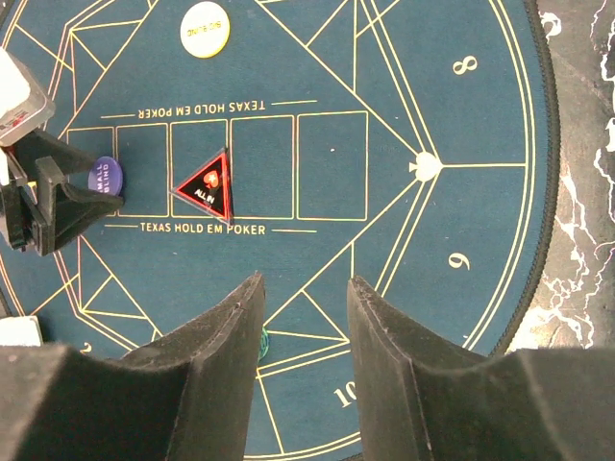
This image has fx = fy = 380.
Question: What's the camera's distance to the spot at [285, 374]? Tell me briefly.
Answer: 0.338 m, roughly.

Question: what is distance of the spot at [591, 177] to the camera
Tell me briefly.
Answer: Roughly 0.268 m.

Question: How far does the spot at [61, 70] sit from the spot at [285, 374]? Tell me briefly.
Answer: Estimated: 0.382 m.

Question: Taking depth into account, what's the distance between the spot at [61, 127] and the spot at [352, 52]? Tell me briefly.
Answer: Somewhere around 0.310 m.

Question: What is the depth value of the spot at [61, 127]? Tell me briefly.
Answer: Its depth is about 0.391 m.

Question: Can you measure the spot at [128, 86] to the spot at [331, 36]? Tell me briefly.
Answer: I'd say 0.204 m.

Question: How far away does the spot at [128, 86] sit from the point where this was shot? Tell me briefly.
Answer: Close to 0.366 m.

